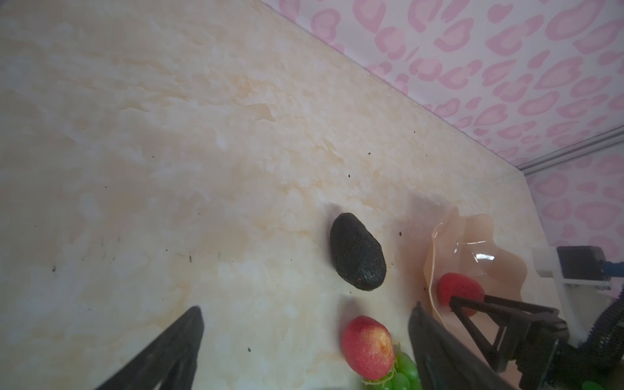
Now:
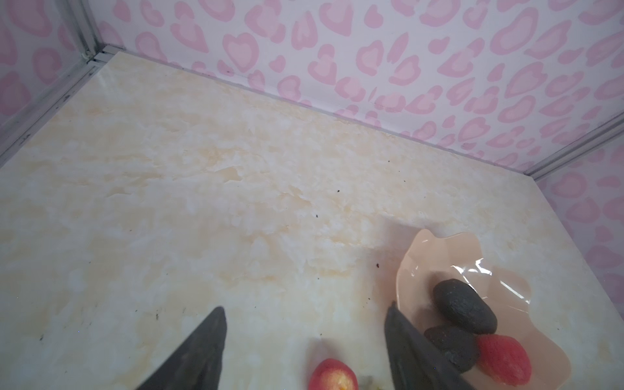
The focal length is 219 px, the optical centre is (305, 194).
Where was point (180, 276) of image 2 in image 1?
[214, 217]
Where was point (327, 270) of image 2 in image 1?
hidden
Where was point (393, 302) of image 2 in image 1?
[411, 269]
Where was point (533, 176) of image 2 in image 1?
[524, 172]
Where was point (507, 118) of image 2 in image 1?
[526, 111]
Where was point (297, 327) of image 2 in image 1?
[330, 284]
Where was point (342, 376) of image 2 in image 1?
[382, 334]
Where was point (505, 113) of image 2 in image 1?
[526, 105]
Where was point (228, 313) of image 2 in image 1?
[264, 263]
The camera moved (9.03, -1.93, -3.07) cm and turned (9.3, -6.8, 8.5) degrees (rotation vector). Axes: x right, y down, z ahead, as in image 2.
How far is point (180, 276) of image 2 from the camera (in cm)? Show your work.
Same point in image 1: (214, 217)
Lens distortion: small
Corrected for the turn = (214, 217) rotated by (-9.3, 6.8, -8.5) degrees = (247, 264)
Parallax in x = 247 - 180 = 67 px
Pixels from centre = 247 - 305 = -58 px
Depth = (focal length · move right - pixels from centre · move ahead) / parallax = (219 · 9.03 - (-58) · (-3.07)) / 67 = (1977.57 - 178.06) / 67 = 1799.51 / 67 = 26.9 cm
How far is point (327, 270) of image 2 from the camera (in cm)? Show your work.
Same point in image 1: hidden, so can't triangulate
Estimated depth ≈ 32.7 cm
